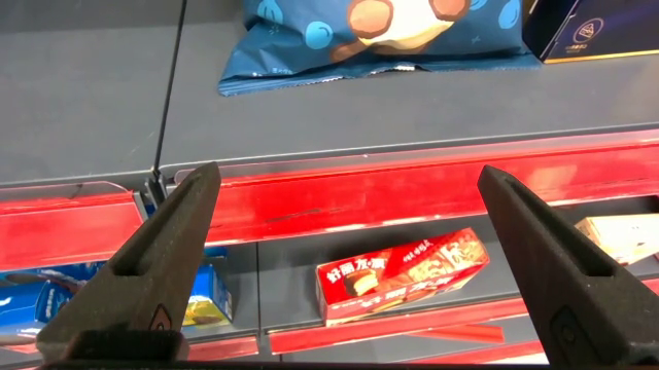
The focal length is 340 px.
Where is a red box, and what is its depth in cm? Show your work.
Pixel: (401, 276)
Opposite edges: (320, 297), (487, 254)
Size in pixels = √((487 − 320)² + (297 − 254)²) = 172 px
Real size ≈ 24.2 cm
Depth = focal length × real size / size in pixels = 340 × 24.2 / 172 = 47.8 cm
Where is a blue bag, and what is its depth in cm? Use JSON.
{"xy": [372, 30], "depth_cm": 17.8}
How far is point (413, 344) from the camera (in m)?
0.596
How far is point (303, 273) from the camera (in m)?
0.558
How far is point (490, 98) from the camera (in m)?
0.208
